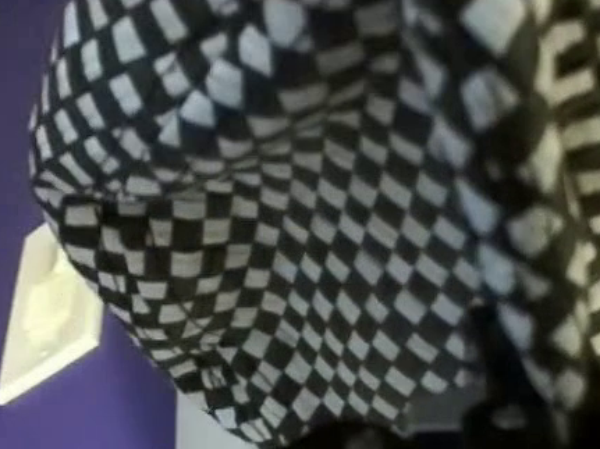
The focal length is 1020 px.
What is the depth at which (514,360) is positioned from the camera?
0.459 feet

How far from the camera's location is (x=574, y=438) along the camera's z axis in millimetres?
132

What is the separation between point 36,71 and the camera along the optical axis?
0.783 metres

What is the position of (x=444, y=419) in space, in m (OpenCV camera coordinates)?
(0.020, 0.027, 0.137)

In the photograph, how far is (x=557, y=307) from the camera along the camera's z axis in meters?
0.127

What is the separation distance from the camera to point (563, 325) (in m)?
0.129

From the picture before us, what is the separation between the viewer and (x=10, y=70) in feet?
2.686

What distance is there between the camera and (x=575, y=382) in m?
0.133

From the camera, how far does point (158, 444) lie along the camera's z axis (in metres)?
0.457

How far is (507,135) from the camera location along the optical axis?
0.366ft
